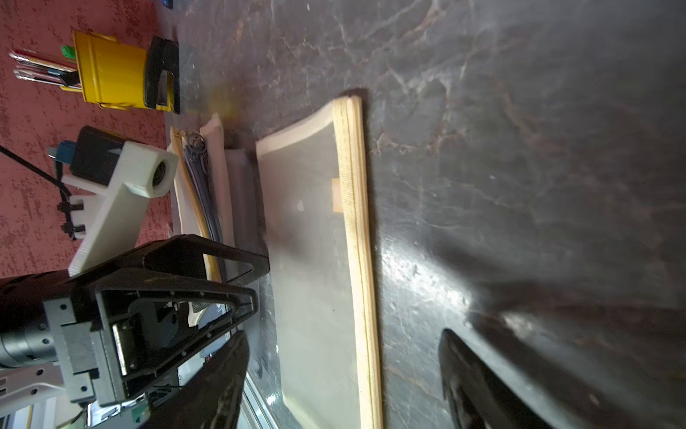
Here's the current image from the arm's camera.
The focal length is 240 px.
Query: Tell me how much more distant the spot at pixel [173, 124] is than the spot at pixel [598, 60].
Result: 15.3 in behind.
Query: Can you estimate how far the spot at pixel [553, 255] is from the spot at pixel [563, 344]?
Result: About 1.1 in.
Query: So how far away from us is the spot at pixel [553, 255] in this picture?
Result: The camera is 3.1 in from the spot at pixel [553, 255].
Query: How far into the scene is the spot at pixel [474, 248], counting from the camera?
Result: It's 3.8 in away.
Query: At what distance from the camera does the spot at pixel [418, 226] appear?
Result: Roughly 4.5 in from the viewpoint.
